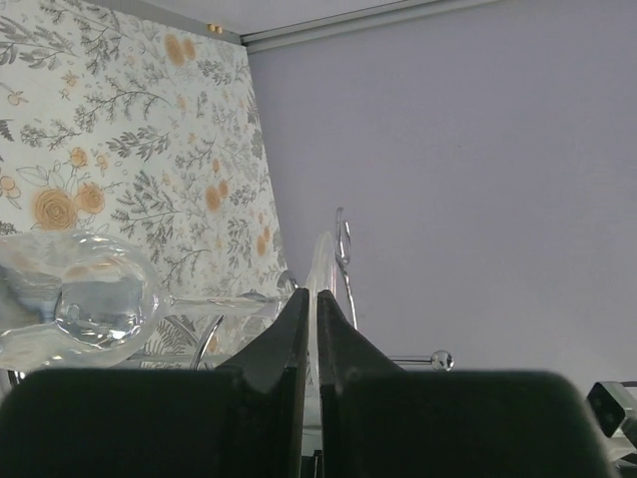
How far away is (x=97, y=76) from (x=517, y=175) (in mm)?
712

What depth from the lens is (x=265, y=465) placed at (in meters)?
0.051

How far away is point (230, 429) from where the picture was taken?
0.033 meters

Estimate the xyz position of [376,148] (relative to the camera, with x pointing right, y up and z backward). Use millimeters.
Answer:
(117, 184, -796)

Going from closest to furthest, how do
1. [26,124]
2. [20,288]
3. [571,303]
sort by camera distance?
1. [20,288]
2. [26,124]
3. [571,303]

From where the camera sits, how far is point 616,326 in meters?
0.807

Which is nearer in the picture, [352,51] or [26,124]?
[26,124]

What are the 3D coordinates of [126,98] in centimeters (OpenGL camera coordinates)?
(-20.8, 15.2, -42.1)

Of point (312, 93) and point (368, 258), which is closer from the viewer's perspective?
point (312, 93)

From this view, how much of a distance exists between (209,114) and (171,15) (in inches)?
5.30

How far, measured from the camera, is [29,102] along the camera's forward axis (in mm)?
315

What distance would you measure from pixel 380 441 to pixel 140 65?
0.514 m

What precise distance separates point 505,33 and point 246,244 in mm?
589

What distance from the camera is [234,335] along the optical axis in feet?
2.015

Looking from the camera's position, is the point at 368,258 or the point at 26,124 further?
the point at 368,258

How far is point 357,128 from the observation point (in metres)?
0.791

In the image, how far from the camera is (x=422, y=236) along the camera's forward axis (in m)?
0.833

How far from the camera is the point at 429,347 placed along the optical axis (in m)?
0.913

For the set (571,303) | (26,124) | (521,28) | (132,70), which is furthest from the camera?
(571,303)

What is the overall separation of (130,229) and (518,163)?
27.09 inches

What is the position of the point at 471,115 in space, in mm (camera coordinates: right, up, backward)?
(291, 235, -740)

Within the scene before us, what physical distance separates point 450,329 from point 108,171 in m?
0.766

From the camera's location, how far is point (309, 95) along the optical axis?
0.789m
